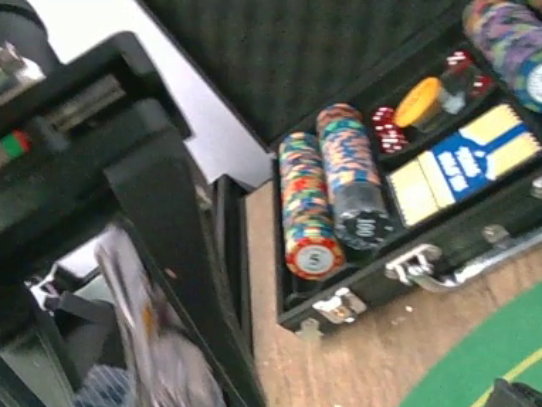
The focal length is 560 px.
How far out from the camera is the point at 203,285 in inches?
5.28

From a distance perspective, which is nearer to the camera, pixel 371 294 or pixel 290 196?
pixel 371 294

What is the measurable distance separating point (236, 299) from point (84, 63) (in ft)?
1.269

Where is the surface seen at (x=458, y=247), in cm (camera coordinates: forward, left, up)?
(34.0, -11.2, -2.7)

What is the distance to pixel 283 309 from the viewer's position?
386 millimetres

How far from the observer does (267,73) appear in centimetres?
51.4

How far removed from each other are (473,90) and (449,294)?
0.506 feet

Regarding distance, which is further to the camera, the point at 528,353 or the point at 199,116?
the point at 199,116

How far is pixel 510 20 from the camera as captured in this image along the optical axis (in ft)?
1.294

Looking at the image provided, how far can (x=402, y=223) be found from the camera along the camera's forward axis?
37.4 centimetres

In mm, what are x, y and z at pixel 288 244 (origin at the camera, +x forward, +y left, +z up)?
(410, -12, -30)

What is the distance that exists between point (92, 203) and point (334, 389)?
0.895 ft

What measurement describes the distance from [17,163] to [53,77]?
0.073 feet

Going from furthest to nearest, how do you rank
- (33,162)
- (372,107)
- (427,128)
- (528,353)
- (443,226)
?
(372,107) > (427,128) > (443,226) > (528,353) > (33,162)

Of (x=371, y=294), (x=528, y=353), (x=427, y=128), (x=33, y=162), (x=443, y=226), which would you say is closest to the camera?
(x=33, y=162)

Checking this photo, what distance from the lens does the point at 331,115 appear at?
48.7 cm

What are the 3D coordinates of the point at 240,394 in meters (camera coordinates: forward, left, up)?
(0.142, 0.008, -0.050)

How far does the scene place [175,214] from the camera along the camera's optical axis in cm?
13.0

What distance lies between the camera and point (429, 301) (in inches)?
14.24

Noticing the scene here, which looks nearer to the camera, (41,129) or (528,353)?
(41,129)

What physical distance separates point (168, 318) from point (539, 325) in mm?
242

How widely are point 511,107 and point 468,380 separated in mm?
179

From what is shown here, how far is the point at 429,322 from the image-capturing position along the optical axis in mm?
351
